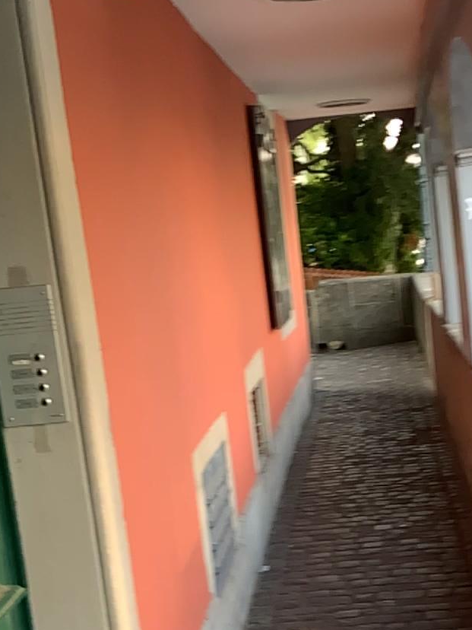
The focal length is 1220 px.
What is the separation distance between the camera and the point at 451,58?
507 centimetres

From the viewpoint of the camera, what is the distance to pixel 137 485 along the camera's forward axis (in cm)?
292

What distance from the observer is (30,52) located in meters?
2.44

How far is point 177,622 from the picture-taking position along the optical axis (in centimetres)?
341

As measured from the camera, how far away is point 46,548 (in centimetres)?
250

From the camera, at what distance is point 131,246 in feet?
10.3

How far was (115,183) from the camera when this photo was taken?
302cm

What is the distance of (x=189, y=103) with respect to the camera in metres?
4.73
